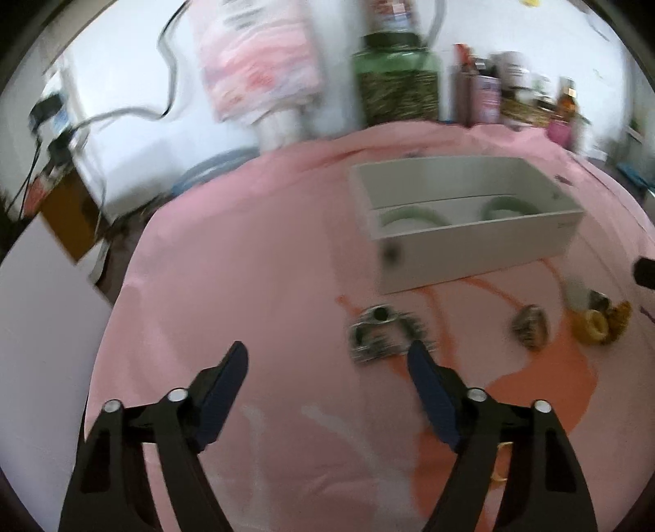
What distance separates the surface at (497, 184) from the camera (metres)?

I'd say 0.199 metres.

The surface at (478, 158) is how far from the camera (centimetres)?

Its depth is about 18.1 centimetres.

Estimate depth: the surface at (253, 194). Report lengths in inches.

Approximately 10.6 inches.

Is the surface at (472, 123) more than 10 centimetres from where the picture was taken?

Yes.

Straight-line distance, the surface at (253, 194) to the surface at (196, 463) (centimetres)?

Somewhere around 27.2 centimetres.

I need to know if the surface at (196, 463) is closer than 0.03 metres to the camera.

No.

